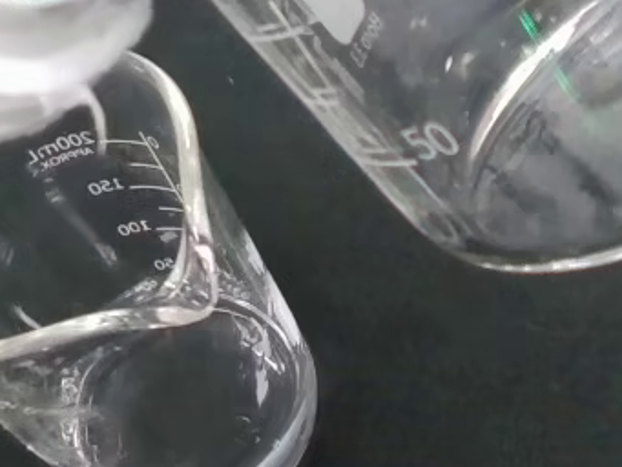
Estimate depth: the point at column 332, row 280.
28 centimeters

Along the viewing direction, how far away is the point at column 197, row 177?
18 centimeters

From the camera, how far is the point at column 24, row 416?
21 centimeters

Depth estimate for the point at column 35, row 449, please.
23 centimeters

